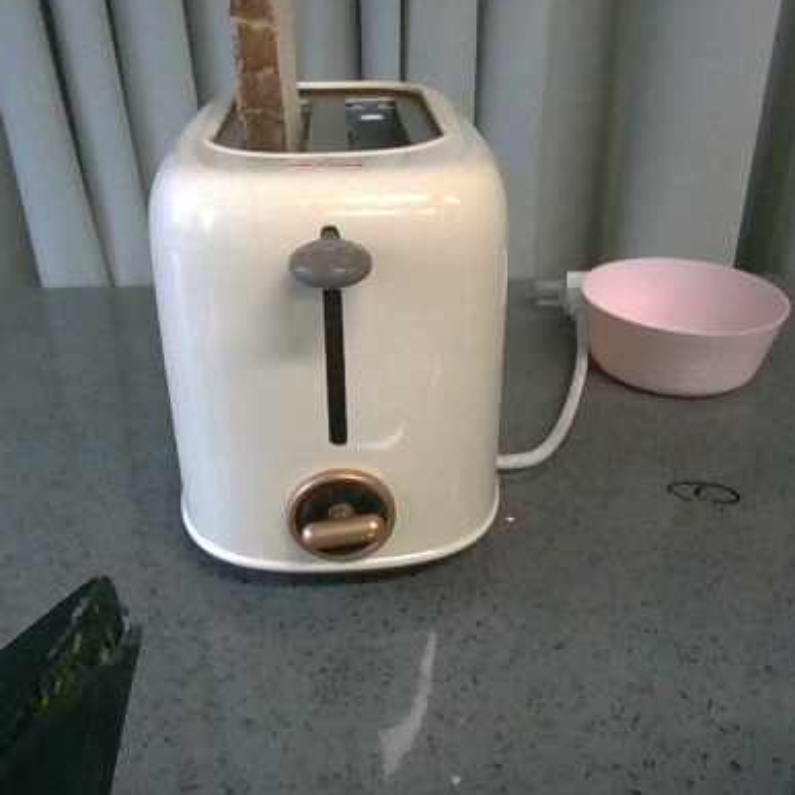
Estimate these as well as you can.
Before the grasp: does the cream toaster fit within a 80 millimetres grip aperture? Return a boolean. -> false
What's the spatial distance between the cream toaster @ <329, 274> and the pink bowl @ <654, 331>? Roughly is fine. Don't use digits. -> two hundred sixty-one millimetres
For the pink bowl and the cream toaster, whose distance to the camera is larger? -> the pink bowl
